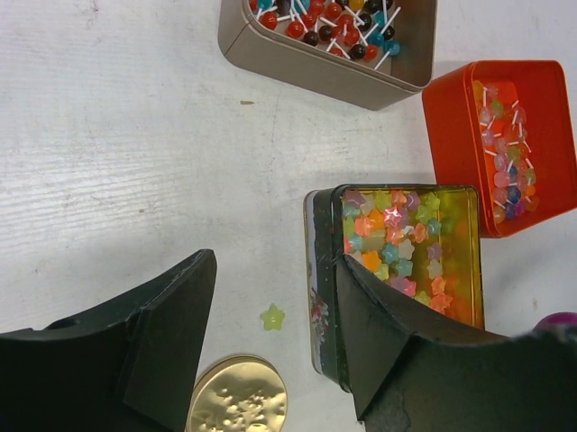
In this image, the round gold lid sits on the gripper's left.
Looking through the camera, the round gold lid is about 28 cm away.
